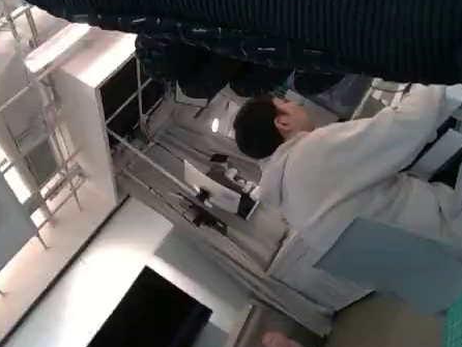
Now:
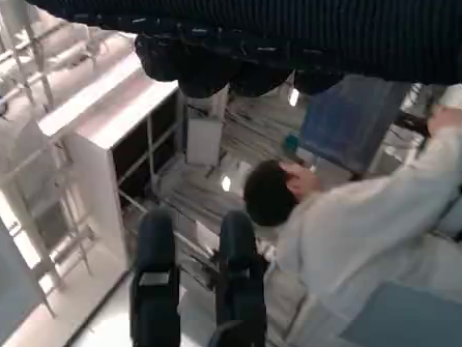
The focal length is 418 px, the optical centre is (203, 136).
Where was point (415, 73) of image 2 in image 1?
on the gripper
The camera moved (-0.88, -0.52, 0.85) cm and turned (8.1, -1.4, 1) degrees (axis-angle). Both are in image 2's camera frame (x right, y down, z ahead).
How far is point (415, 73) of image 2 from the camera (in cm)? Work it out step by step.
In image 1: it moves with the camera, so can't triangulate
Depth ≈ 6.6 cm
